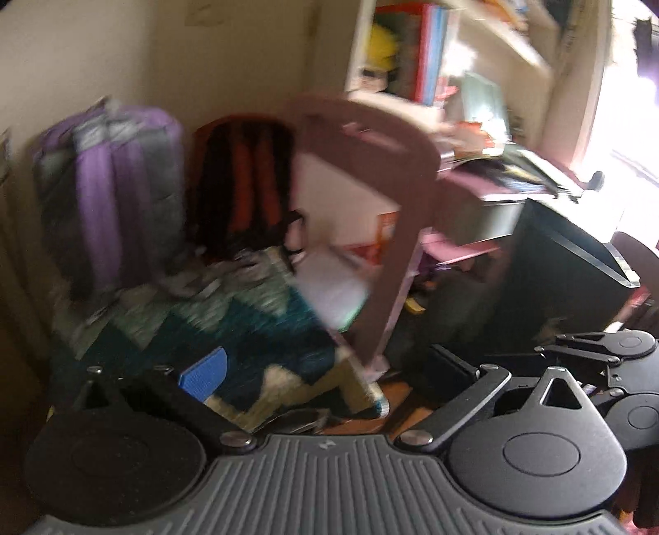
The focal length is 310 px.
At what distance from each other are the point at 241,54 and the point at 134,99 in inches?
10.38

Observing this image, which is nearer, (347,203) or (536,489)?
(536,489)

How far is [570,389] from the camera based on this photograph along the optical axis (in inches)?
2.74

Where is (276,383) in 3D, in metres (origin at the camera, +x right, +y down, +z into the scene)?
(-0.084, 0.187, 0.498)

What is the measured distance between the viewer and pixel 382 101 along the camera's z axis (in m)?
0.604

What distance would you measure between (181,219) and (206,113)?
0.256m

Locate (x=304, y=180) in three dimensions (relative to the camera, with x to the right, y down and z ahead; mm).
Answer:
(-60, -258, 830)

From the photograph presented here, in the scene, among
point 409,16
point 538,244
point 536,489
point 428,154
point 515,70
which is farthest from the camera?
point 515,70

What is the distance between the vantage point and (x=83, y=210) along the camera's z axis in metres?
0.374

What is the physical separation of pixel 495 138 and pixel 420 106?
0.200m

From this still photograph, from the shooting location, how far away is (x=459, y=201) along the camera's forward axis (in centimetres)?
40.8

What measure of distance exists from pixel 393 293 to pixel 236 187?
16.48 inches

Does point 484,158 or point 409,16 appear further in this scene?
point 409,16

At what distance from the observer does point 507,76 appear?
3.230 feet

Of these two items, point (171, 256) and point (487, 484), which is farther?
point (171, 256)

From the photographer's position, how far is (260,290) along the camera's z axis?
0.674 metres

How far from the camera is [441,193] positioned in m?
0.427

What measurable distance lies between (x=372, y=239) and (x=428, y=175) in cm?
67.5

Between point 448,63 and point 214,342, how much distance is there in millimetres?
844

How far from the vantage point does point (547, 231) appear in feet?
1.006

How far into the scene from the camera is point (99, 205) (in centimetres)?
39.8

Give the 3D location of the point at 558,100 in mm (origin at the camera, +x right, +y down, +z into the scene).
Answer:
(1062, -794, 936)

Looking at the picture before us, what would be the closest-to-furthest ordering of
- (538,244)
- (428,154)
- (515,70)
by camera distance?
(538,244) → (428,154) → (515,70)
